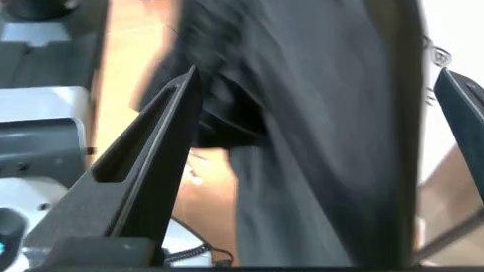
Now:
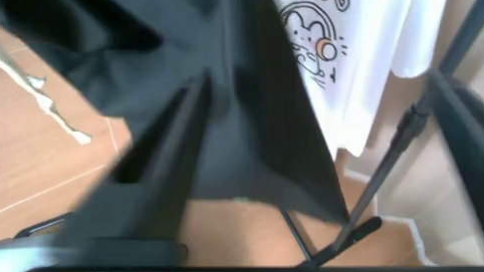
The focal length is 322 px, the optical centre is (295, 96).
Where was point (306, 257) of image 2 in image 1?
out of view
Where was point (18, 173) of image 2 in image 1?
hidden
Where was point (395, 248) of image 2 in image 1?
out of view
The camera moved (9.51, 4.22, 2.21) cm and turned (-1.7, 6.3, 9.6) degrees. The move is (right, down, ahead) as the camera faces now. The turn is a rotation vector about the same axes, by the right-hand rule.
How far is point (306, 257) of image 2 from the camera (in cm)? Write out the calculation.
In image 1: out of view, so can't triangulate
Depth by eye ≈ 108.5 cm
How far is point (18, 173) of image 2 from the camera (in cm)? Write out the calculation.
In image 1: hidden, so can't triangulate
Depth by eye ≈ 119.0 cm
